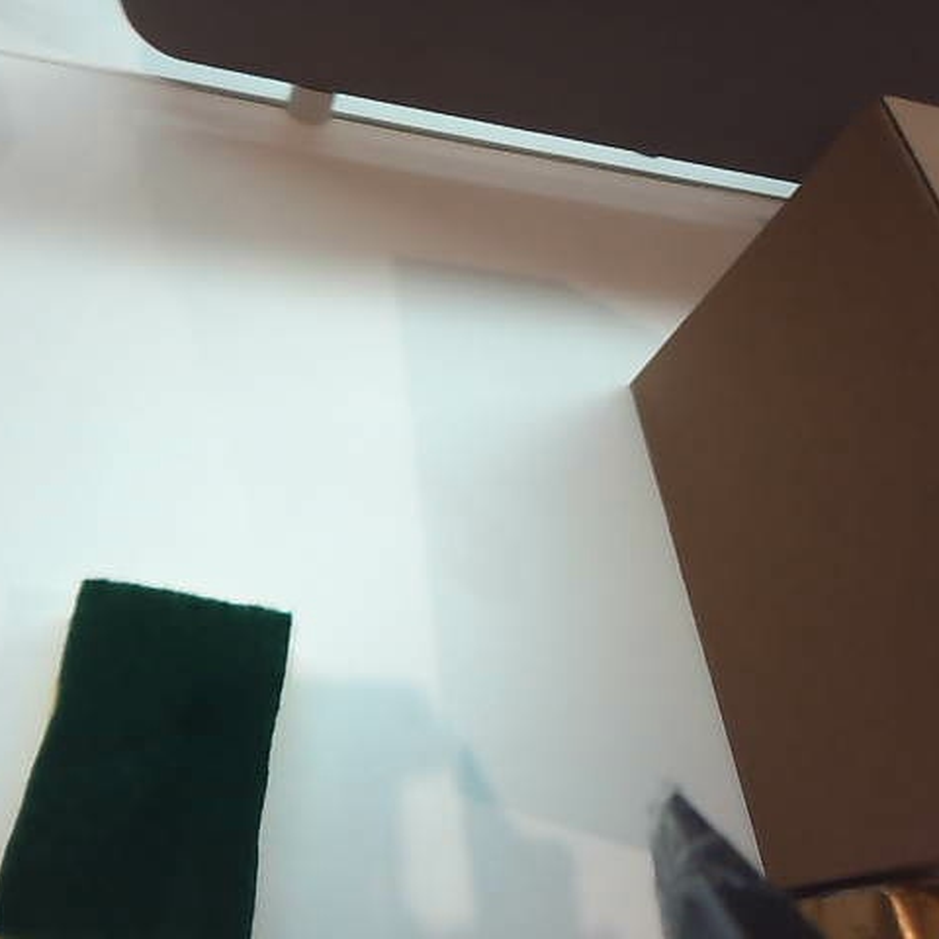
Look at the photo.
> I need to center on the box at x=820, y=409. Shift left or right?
Right
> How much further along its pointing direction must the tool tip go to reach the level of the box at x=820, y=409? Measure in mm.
230 millimeters
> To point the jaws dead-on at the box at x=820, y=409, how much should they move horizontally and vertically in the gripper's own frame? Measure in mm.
Right: 160 millimeters; down: 57 millimeters
